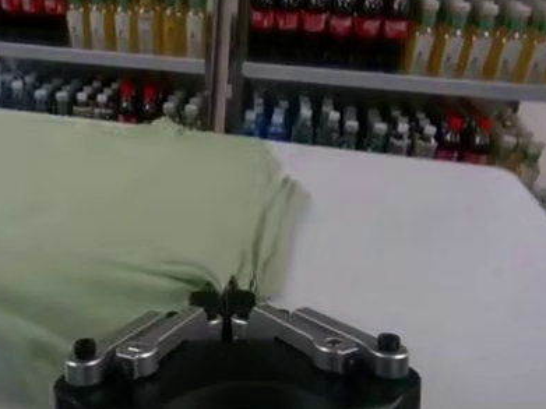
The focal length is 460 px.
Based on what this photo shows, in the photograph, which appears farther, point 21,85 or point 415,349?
point 21,85

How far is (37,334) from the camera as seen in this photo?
1.031 ft

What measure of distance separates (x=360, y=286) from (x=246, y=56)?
1.021 meters

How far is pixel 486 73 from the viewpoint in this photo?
1311 mm

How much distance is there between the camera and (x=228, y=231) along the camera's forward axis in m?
0.461

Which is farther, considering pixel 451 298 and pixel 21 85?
pixel 21 85

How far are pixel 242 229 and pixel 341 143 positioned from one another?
3.289ft

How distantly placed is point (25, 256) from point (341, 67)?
43.35 inches

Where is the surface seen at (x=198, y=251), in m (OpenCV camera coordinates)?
(-0.070, 0.044, 0.427)

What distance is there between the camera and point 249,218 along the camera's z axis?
48.6cm

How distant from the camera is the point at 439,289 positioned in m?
0.437

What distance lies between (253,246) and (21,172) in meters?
0.301

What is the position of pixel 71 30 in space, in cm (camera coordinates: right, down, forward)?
(-59.5, -51.7, 129.6)

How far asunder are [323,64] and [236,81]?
0.807 feet

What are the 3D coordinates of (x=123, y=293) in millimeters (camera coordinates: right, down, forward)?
(-117, 70, 352)

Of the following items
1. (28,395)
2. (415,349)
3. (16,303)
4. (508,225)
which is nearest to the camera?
(28,395)

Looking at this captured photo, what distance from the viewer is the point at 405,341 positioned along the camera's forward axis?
0.378 metres

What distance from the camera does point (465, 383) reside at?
35.1cm

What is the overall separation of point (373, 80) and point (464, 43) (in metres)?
0.240

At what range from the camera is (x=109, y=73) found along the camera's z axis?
1.554 metres

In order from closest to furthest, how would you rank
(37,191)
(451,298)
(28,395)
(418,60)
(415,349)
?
(28,395) → (415,349) → (451,298) → (37,191) → (418,60)

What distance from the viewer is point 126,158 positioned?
22.66 inches

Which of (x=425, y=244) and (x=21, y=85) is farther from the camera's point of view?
(x=21, y=85)
